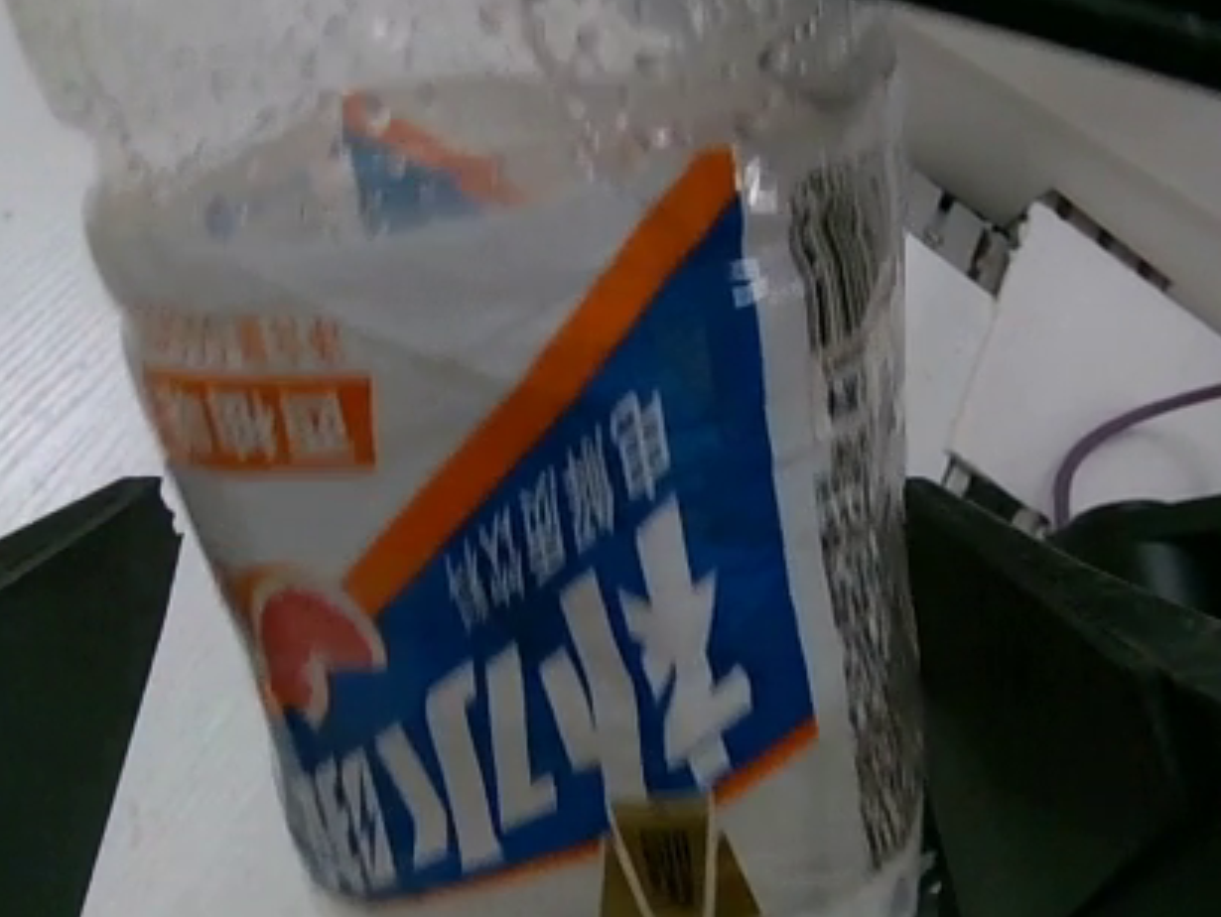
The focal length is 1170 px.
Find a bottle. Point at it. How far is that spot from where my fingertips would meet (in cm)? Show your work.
Where the fingertips would meet: pixel (519, 501), depth ≈ 14.9 cm
Bottle: pixel (492, 224), depth ≈ 8.5 cm
Forward = object depth − fingertip depth = 8.5 − 14.9 = -6.4 cm
Right of the fingertips ≈ 0.1 cm
Down from the fingertips ≈ -2.7 cm
Distance = √(forward² + right² + down²) = √((-6.4)² + 0.1² + (-2.7)²) = 6.9 cm
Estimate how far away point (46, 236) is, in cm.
41.6
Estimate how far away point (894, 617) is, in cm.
10.7
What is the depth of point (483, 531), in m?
0.093
